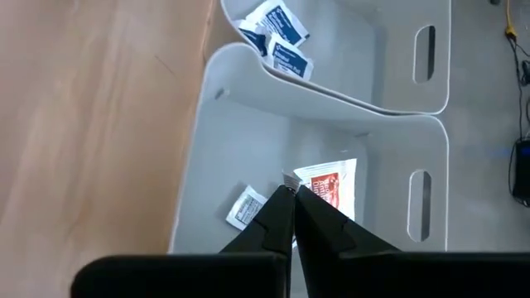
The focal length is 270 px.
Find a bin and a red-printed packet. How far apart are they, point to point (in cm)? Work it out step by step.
Bin: pixel (273, 127), depth ~ 23.4 cm
Red-printed packet: pixel (328, 178), depth ~ 25.6 cm
Difference in the image plane ~ 6.9 cm
Depth difference = 25.6 - 23.4 = 2.2 cm
Straight-line distance = sqrt(difference in the image plane**2 + depth difference**2) = sqrt(6.9**2 + 2.2**2) = 7.2 cm
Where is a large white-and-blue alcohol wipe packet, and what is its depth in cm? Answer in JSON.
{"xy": [273, 16], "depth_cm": 24.3}
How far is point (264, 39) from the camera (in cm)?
23.5
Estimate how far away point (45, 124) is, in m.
0.170
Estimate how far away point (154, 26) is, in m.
0.205
